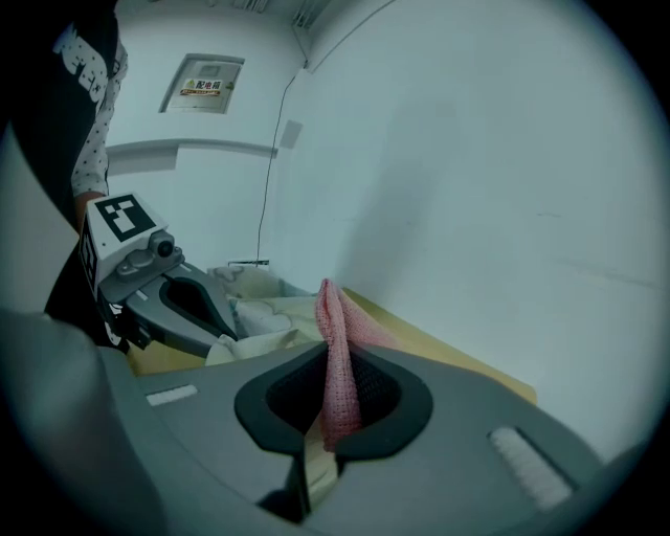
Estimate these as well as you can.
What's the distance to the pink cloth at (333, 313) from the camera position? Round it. Approximately 10 centimetres.
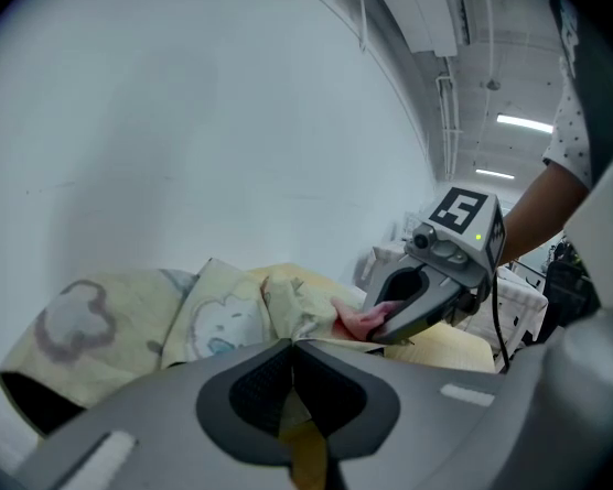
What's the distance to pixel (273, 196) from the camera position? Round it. Approximately 51 centimetres.
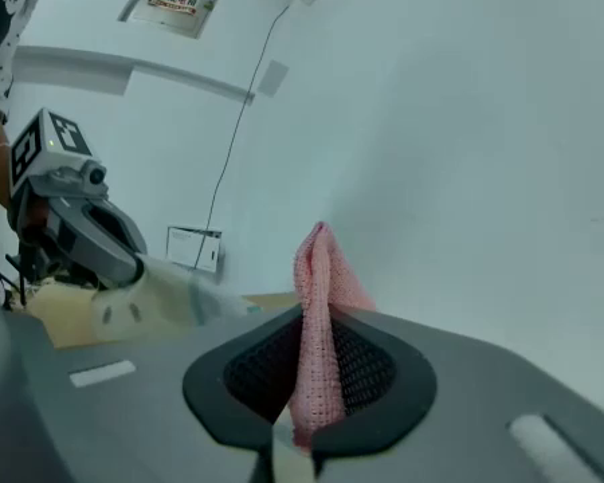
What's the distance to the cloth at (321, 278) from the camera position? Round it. Approximately 11 centimetres.
